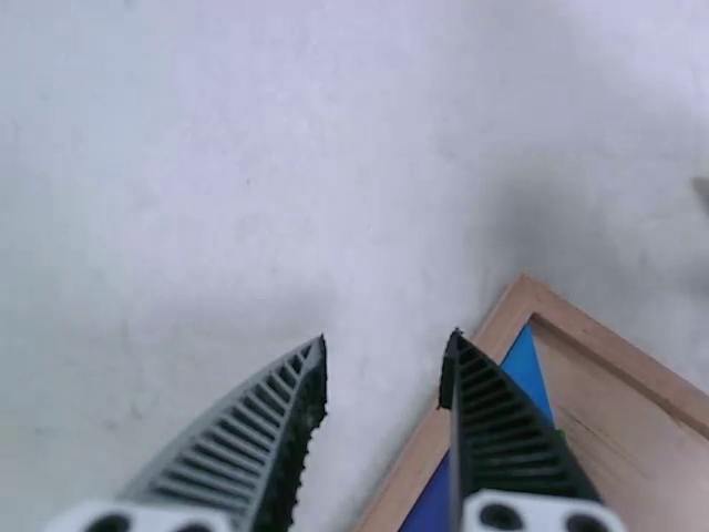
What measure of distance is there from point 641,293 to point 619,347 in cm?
2.1

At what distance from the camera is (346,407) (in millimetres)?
153

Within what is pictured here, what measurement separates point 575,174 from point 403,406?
0.313 feet

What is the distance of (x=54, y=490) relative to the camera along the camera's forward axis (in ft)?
0.474

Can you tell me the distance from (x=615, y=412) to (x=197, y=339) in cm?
13.0

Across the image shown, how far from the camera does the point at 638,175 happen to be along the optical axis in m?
0.170

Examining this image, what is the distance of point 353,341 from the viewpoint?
15.6cm

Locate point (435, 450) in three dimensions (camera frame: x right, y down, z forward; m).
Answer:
(0.027, 0.055, 0.146)

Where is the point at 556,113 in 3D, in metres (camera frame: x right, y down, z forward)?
(0.072, -0.050, 0.172)

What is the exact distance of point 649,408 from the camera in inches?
6.20

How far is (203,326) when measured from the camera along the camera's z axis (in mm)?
154

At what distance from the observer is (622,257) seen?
0.546 ft

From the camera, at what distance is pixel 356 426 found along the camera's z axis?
0.501 feet

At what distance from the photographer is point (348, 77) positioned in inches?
6.65

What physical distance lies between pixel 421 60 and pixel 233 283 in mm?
98

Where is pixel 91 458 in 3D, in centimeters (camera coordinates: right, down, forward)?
(-7.3, 5.7, 14.6)

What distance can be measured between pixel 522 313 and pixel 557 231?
0.031m

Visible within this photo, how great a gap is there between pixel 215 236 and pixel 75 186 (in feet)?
0.149
